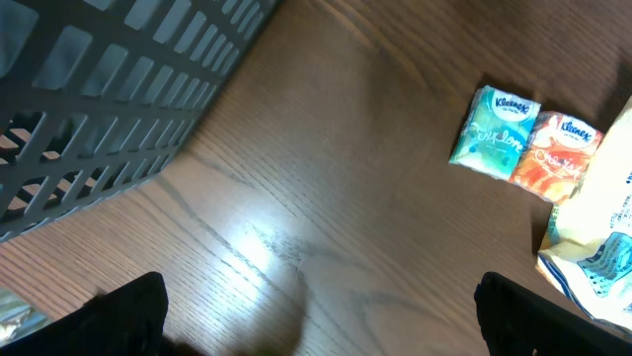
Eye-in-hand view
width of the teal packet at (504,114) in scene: 54 mm.
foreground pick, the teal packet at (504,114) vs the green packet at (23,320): The teal packet.
